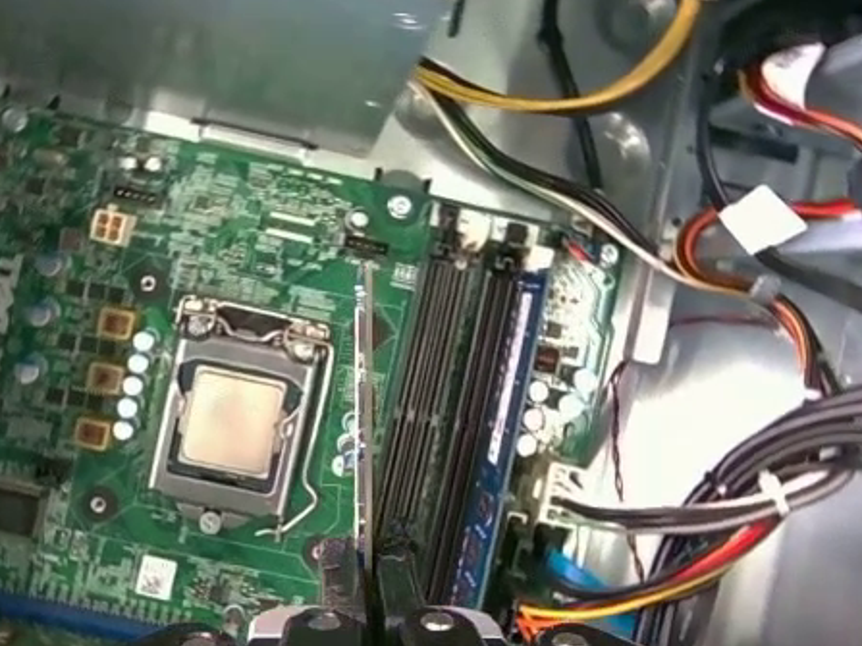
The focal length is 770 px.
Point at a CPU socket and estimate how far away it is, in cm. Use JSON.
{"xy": [251, 367], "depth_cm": 25.0}
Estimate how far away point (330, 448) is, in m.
0.255
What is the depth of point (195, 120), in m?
0.265
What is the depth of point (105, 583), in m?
0.252
